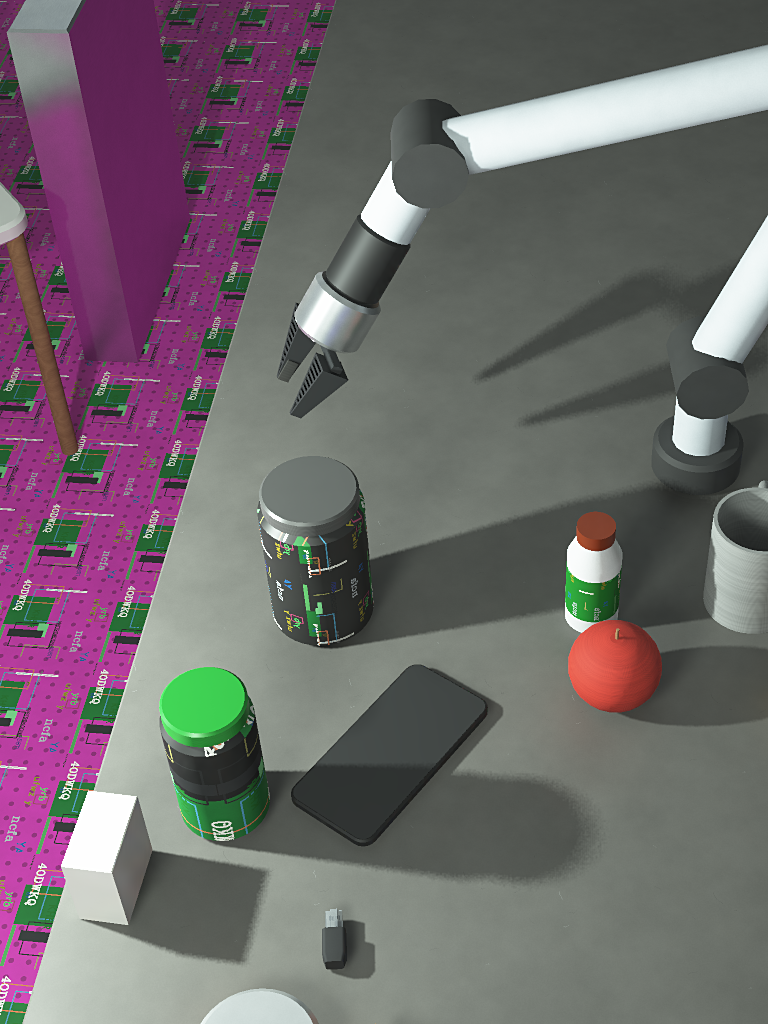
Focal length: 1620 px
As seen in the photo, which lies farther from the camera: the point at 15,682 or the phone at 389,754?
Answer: The point at 15,682.
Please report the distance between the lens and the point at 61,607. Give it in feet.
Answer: 7.9 ft.
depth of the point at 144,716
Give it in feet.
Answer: 4.2 ft.
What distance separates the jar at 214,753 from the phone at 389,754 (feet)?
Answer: 0.6 ft.
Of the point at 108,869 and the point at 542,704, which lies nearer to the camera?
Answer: The point at 108,869.
